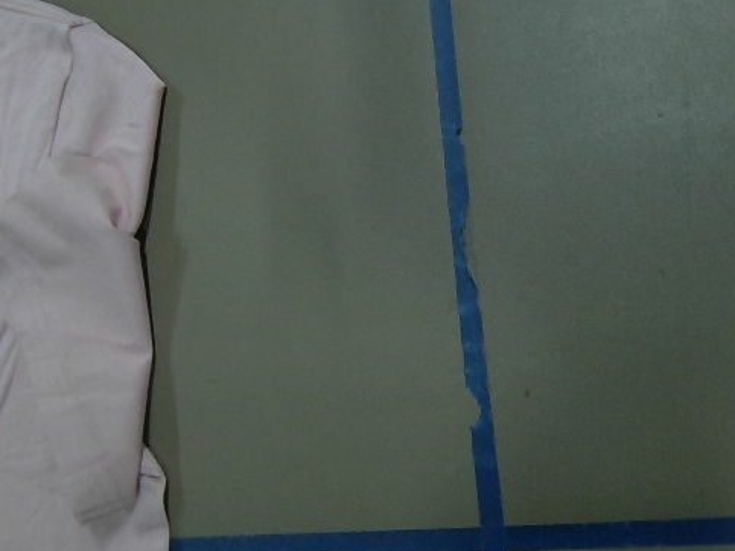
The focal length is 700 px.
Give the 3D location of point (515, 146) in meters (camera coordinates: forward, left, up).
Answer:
(0.308, -0.066, 0.057)

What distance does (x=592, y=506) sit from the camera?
0.281 m

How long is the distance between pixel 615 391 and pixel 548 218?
7.7 centimetres

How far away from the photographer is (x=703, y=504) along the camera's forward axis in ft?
0.880

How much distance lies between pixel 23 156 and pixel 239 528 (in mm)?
235

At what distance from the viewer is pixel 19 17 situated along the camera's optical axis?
1.352 feet

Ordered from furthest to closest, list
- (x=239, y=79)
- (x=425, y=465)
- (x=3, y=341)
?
1. (x=3, y=341)
2. (x=239, y=79)
3. (x=425, y=465)

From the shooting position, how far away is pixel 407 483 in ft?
1.007

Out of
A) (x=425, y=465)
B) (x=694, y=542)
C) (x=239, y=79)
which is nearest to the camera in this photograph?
(x=694, y=542)

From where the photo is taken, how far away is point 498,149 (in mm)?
310

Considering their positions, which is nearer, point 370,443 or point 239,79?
point 370,443

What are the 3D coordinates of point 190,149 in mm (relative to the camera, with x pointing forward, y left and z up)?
(365, 91, 65)

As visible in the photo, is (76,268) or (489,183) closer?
(489,183)

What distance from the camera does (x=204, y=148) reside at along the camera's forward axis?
36.2 cm

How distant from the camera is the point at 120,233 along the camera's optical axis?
14.21 inches

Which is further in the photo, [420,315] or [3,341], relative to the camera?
[3,341]

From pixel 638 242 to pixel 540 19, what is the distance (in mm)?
111

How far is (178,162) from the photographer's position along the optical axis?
366 millimetres

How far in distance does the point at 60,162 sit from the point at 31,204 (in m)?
0.027

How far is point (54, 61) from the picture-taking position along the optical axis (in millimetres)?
400

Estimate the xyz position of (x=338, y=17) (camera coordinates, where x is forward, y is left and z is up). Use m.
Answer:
(0.345, 0.014, 0.128)

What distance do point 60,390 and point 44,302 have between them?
0.163 feet

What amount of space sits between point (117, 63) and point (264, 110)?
9.3 cm
